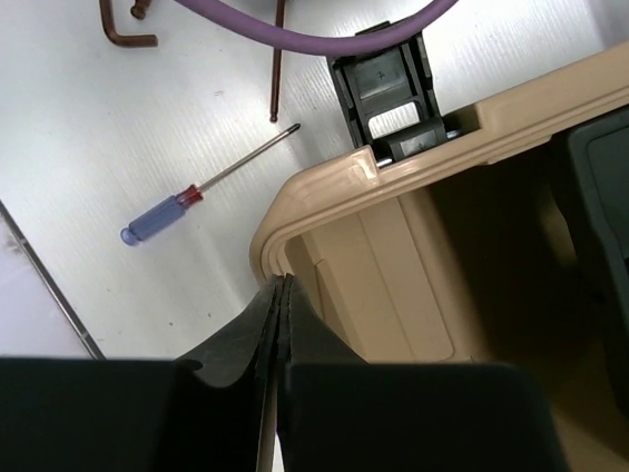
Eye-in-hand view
Q: Which is at a greater distance from the camera, the black latch at pixel (387, 85) or the blue-handled screwdriver at pixel (158, 218)?
A: the blue-handled screwdriver
Q: What's the camera's distance to pixel (390, 17)? Say it as you would aloud.
A: thirty-five centimetres
Q: Quick one: depth of pixel (416, 38)? Say it as you would aloud.
A: twenty-two centimetres
Q: Can you tell how far pixel (151, 52) is from the camera? Say it as you would aloud.
A: thirty-four centimetres
Q: In this picture, how far from the camera is pixel (399, 69)? Say it as you would aloud.
A: twenty-three centimetres
Q: If I drew a straight line from the blue-handled screwdriver at pixel (158, 218) to pixel (399, 69), how long would it be? Say it as you would aloud.
A: twenty-two centimetres
Q: Give the depth of pixel (244, 274) relative to the camera. Say it as you would aloud.
A: thirty-seven centimetres
Q: Judge whether pixel (521, 324) lies more than 60 centimetres away from the camera. (Y/N)
A: N
